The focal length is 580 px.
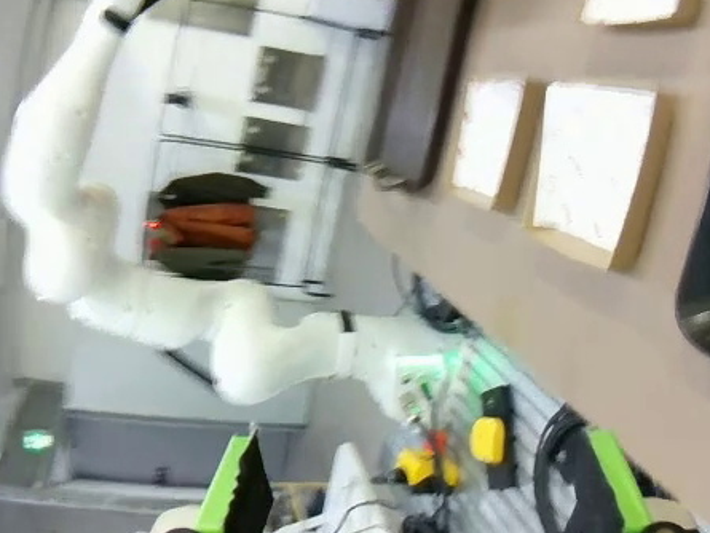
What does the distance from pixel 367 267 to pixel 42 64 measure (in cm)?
298.7

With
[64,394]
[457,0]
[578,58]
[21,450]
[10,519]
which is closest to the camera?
[578,58]

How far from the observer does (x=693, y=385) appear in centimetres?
34.2

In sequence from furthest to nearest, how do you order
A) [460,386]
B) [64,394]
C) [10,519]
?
[64,394] > [10,519] > [460,386]

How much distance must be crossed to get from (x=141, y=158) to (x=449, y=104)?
400.8 cm

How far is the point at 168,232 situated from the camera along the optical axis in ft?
13.474

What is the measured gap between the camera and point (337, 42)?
4385mm

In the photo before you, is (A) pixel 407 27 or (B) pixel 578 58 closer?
(B) pixel 578 58

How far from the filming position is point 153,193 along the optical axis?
172.03 inches

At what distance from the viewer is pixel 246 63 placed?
428.1 centimetres

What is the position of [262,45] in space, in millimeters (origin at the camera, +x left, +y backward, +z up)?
(744, -4270, 1719)

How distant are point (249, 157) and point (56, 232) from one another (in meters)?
3.890

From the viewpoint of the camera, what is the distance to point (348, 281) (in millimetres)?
4243

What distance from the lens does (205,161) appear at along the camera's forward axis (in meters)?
4.411

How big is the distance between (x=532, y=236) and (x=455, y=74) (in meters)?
0.310

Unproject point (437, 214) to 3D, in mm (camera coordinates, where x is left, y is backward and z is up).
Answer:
(-111, -773, 70)

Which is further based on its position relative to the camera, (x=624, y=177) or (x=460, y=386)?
(x=460, y=386)

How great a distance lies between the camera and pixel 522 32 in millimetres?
611

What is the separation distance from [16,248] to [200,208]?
5.072 ft

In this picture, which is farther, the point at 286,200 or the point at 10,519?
the point at 286,200

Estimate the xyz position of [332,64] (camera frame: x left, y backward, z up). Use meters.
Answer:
(0.197, -4.424, 1.604)

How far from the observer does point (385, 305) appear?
3.497 m

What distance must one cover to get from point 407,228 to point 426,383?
0.283 meters
